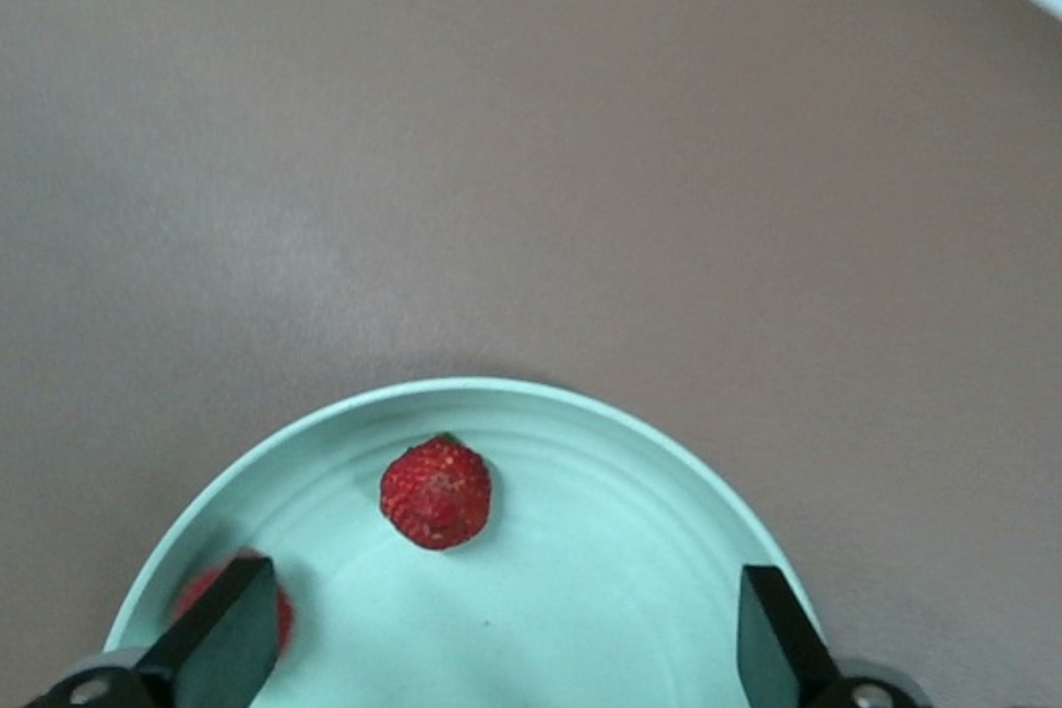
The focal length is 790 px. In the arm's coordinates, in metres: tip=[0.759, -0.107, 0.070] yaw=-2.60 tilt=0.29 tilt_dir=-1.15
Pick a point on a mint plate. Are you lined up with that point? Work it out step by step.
Mint plate: at (593, 446)
Going straight down, the gripper lands at: (515, 568)
Offset right in the image ≈ 0.023 m
Offset up in the image ≈ 0.035 m
Image right, in the arm's axes = (cos(yaw), sin(yaw)) = (cos(-2.60), sin(-2.60)) = (-0.857, -0.516)
Image up, in the arm's axes = (-sin(yaw), cos(yaw)) = (0.516, -0.857)
Move = offset right * image right + offset up * image up = 0.023 * (-0.857, -0.516) + 0.035 * (0.516, -0.857) = (-0.002, -0.042) m
Target = tip + move = (0.759, -0.107) + (-0.002, -0.042) = (0.757, -0.149) m
Distance to move = sqrt((-0.002)^2 + (-0.042)^2) = 0.042 m
Lined up (within 0.02 m)? 0.042 >= 0.02, so no
